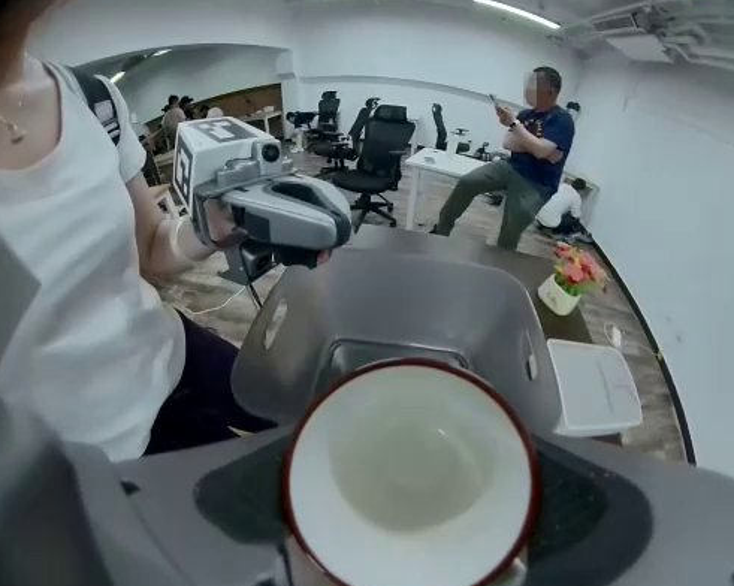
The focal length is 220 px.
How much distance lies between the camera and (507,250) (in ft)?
2.523

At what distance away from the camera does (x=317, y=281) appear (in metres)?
0.403

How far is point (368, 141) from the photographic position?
2.158 m

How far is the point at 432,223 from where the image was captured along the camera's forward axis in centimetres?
238.2

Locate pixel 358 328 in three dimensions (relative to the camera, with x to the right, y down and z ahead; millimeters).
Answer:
(-19, 71, 457)

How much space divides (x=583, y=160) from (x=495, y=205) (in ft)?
6.828

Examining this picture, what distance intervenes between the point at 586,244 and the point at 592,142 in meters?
1.931

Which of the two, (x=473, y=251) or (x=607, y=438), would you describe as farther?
(x=473, y=251)

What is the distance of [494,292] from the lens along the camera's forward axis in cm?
33.9

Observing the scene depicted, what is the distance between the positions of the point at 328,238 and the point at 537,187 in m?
1.515

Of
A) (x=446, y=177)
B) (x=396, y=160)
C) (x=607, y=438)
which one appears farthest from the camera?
(x=396, y=160)

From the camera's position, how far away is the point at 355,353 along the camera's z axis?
458 millimetres

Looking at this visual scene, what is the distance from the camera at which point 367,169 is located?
227.8 centimetres

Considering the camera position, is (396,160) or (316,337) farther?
(396,160)

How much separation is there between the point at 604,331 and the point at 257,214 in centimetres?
246.8

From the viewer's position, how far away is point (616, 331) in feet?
4.104

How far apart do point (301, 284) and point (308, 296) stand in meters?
0.029

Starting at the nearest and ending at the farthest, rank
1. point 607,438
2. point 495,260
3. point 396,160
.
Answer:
point 607,438, point 495,260, point 396,160

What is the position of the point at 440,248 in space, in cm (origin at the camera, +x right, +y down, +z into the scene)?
(25.4, -16.1, 76.2)

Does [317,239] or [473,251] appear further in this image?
[473,251]

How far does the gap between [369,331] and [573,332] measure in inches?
24.18

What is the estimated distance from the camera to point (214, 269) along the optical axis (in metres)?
1.956

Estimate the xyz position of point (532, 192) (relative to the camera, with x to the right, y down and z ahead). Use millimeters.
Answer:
(967, -653, 1086)
